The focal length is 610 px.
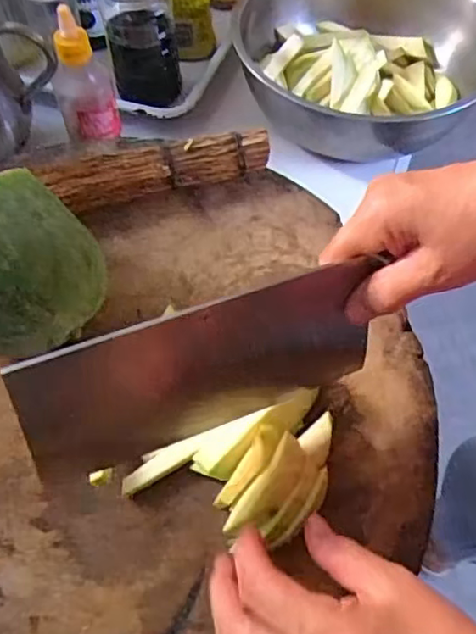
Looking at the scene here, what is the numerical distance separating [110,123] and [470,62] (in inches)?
15.97

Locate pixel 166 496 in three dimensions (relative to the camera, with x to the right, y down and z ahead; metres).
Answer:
(-0.046, 0.115, 0.412)

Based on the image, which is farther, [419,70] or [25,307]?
[419,70]

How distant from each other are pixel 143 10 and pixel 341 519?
0.513 meters

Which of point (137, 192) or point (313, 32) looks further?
point (313, 32)

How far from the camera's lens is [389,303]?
330 millimetres

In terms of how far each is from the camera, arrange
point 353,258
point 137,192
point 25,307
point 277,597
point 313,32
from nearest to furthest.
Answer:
point 277,597 → point 353,258 → point 25,307 → point 137,192 → point 313,32

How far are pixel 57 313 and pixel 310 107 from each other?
33.0 centimetres

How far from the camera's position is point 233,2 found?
2.522ft

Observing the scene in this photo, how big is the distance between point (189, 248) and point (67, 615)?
0.880 ft

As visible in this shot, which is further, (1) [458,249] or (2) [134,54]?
(2) [134,54]

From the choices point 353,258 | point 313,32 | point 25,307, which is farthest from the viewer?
point 313,32

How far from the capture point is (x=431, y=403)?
435 mm

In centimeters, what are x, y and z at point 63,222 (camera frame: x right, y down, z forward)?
(-11.5, -6.3, 40.0)

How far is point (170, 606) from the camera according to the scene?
380 millimetres

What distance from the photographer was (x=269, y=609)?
0.977 feet

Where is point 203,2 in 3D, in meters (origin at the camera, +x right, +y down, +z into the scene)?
(-0.040, -0.363, 0.671)

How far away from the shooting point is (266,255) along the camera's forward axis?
19.73 inches

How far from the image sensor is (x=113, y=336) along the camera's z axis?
29.3 cm

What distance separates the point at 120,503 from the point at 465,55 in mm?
584

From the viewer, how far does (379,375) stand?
44.7 centimetres

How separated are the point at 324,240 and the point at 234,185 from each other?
0.303 feet

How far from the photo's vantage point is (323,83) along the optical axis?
25.13 inches
